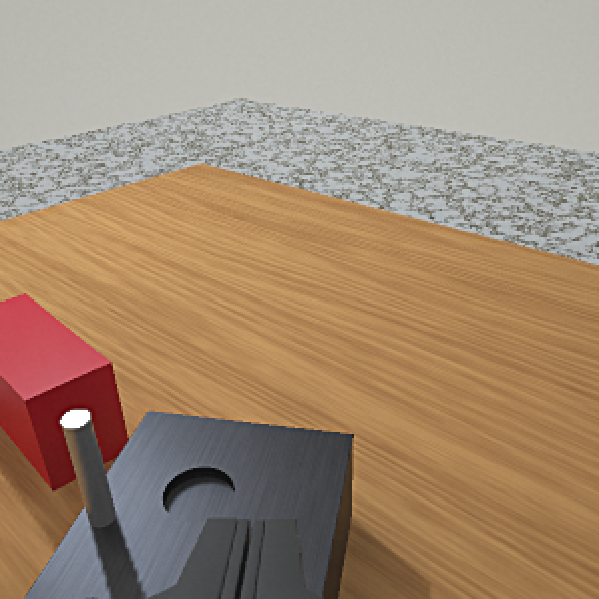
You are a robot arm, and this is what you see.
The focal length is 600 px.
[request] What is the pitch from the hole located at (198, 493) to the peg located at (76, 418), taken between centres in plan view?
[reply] approx. 4 centimetres
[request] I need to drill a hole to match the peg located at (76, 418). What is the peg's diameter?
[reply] approx. 1 centimetre
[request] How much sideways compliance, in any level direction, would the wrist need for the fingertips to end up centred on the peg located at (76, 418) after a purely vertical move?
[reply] approx. 11 centimetres
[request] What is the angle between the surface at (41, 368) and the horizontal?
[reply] approx. 0 degrees
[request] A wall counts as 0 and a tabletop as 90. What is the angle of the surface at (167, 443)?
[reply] approx. 90 degrees
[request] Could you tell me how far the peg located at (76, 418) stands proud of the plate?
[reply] approx. 5 centimetres
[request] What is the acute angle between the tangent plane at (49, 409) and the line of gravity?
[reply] approx. 0 degrees
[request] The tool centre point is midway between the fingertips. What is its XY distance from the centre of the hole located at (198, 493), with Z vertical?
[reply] approx. 10 centimetres
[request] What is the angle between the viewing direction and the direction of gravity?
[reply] approx. 62 degrees
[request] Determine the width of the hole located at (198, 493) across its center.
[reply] approx. 3 centimetres
